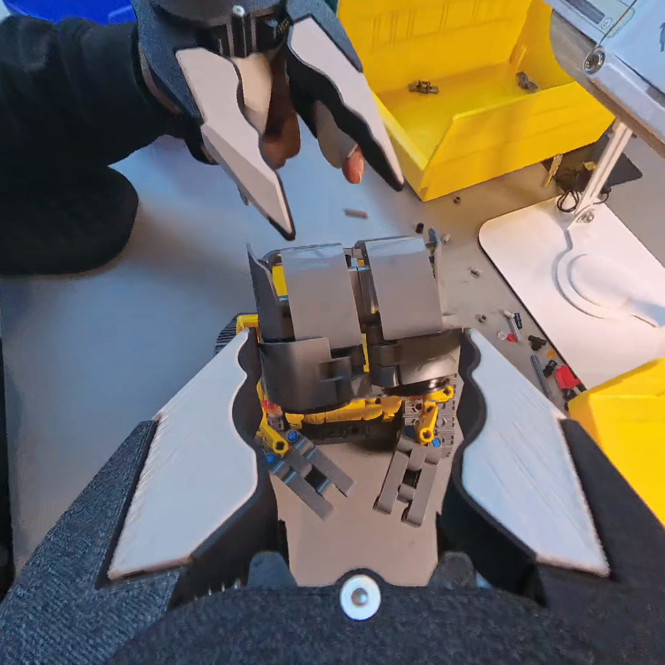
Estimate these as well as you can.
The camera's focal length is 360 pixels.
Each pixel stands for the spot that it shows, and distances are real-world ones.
Straight-line distance, the spot at 504,263 to the spot at 40,604: 39.5 cm.
By my estimate, the spot at 23,116 is 29.5 cm from the camera.
The distance between the lens and the spot at 108,194 is 38.1 cm.
Taking depth into account, the spot at 165,158 and the spot at 161,121 are 15.1 cm apart.
In terms of distance to the camera, between the spot at 40,604 and the spot at 161,121 the larger belongs to the spot at 161,121.
The range from the camera to the spot at 165,158 is 43.3 cm.
The scene depth at the spot at 459,513 is 6.7 cm.
From the lens, the spot at 504,263 is about 36.2 cm away.
